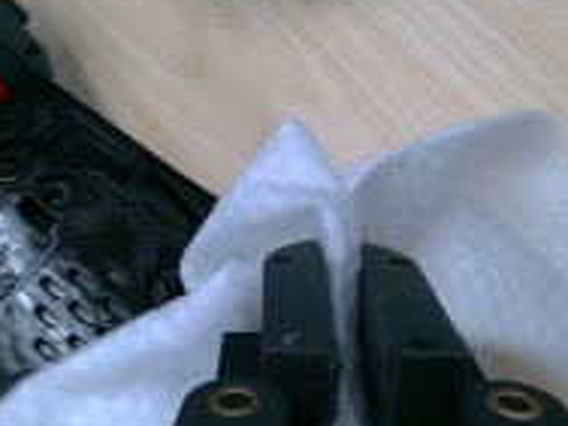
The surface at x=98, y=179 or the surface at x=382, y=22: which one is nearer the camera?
Of the surface at x=98, y=179 and the surface at x=382, y=22, the lower depth value goes to the surface at x=98, y=179.
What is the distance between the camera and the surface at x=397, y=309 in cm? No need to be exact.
From the viewpoint of this photo, the surface at x=397, y=309 is 8 centimeters away.
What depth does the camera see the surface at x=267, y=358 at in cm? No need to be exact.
The surface at x=267, y=358 is at a depth of 7 centimeters.
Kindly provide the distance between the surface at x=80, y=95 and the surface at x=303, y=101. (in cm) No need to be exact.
The real-world distance between the surface at x=80, y=95 and the surface at x=303, y=101 is approximately 7 centimeters.
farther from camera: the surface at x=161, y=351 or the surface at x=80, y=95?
Checking the surface at x=161, y=351 against the surface at x=80, y=95, the farther from the camera turns out to be the surface at x=80, y=95.
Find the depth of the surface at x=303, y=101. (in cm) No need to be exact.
The range from the camera to the surface at x=303, y=101 is 19 centimeters.
